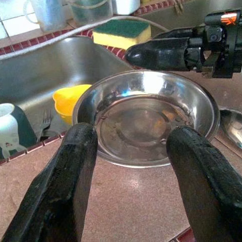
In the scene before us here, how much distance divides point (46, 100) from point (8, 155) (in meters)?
0.175

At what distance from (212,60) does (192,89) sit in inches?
2.69

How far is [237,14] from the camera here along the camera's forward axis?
0.530 ft

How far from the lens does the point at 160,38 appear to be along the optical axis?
20.3cm

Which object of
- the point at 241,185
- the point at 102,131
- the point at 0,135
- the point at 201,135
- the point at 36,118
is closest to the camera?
the point at 241,185

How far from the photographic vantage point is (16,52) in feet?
1.438

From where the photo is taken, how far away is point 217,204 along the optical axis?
0.061 m

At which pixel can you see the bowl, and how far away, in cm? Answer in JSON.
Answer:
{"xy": [150, 118], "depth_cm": 24.4}

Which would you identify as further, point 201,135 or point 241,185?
point 201,135

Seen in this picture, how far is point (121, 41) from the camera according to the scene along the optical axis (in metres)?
0.383

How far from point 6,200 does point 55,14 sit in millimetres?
436

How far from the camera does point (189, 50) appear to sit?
0.594ft

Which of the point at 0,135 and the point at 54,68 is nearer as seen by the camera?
the point at 0,135

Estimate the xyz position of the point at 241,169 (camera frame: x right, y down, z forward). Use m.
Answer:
(0.110, 0.044, 0.188)

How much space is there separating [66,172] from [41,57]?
474 millimetres

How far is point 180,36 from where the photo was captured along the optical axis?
191mm

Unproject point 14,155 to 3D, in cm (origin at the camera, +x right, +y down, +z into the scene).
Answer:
(-11.8, 3.8, 22.2)

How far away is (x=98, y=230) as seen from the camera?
15.9 centimetres
